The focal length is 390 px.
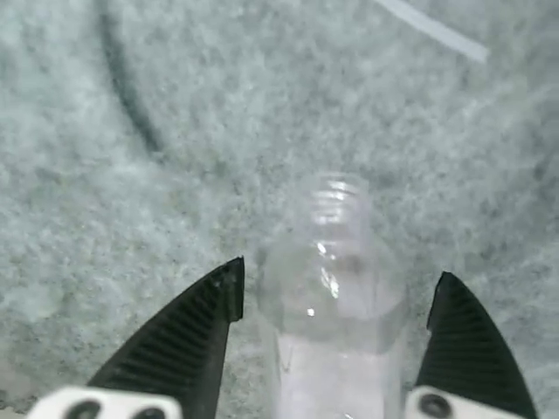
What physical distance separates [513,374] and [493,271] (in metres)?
0.05

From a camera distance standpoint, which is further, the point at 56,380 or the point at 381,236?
the point at 56,380

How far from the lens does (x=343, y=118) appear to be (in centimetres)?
11.2

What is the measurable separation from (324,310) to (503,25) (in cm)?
9.2

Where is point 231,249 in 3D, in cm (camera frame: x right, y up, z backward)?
(-1.9, -1.3, -13.5)

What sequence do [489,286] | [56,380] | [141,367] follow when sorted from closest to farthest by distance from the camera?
[141,367], [489,286], [56,380]

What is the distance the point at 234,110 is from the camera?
0.371 feet

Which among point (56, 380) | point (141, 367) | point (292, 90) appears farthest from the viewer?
point (56, 380)

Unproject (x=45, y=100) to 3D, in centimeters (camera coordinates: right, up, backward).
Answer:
(-7.1, 3.2, -11.6)

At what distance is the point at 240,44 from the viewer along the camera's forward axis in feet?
0.34

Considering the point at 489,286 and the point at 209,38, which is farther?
the point at 489,286

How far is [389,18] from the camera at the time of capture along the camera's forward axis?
10.0 cm

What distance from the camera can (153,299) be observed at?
147 mm

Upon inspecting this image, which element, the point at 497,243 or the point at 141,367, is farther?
the point at 497,243

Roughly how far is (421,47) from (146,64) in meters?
0.07

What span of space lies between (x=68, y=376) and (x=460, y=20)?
7.69 inches

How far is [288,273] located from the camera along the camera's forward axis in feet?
0.41

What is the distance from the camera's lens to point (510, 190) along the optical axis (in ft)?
0.39

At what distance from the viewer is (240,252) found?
0.443 ft

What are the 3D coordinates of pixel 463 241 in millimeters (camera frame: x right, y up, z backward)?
(56, -10, -126)

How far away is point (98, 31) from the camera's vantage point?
0.11 m

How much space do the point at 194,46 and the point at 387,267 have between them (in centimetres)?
8.6

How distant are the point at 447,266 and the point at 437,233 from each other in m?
0.01
